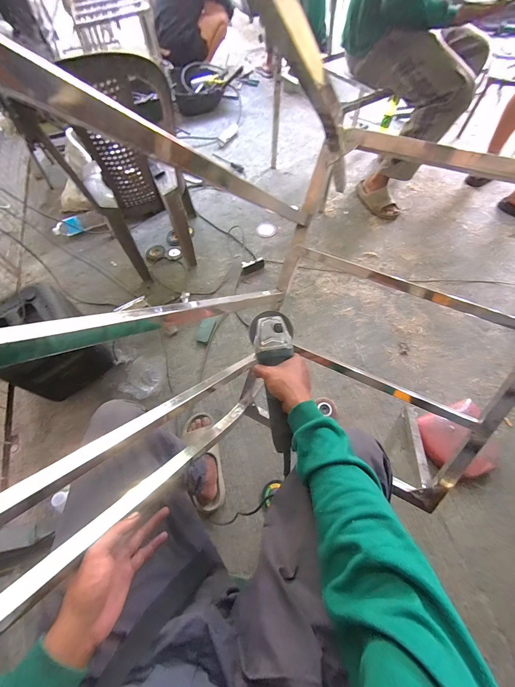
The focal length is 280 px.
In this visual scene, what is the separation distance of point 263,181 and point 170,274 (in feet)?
2.930

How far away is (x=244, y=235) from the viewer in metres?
1.494

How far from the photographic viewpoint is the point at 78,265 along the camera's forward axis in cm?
136.9

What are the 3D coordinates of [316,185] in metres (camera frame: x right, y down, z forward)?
(0.112, -0.304, 0.543)

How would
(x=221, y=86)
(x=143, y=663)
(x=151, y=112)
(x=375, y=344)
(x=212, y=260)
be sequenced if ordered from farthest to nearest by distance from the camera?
(x=221, y=86)
(x=212, y=260)
(x=375, y=344)
(x=151, y=112)
(x=143, y=663)

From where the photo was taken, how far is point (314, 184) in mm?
544

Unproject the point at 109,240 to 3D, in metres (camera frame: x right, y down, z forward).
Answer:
(-0.800, -0.556, 1.524)

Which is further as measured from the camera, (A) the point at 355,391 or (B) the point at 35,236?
(B) the point at 35,236

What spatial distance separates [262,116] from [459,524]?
264.0 centimetres

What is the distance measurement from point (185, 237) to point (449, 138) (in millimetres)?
2079

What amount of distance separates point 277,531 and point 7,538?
0.729m

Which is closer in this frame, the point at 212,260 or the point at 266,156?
the point at 212,260

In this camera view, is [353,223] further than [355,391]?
Yes

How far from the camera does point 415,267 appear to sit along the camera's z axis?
1.353 meters

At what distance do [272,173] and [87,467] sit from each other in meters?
1.909

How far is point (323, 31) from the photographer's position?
1487 millimetres

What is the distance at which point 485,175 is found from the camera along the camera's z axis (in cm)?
169.0

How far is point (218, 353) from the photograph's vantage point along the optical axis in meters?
1.160

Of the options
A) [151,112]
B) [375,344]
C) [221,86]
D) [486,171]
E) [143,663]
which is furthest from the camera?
[221,86]

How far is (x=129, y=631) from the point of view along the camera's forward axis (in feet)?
1.198

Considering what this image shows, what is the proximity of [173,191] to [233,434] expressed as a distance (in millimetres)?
969

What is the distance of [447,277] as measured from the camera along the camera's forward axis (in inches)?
52.62

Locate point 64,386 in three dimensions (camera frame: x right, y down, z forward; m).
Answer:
(-0.705, 0.157, 1.031)
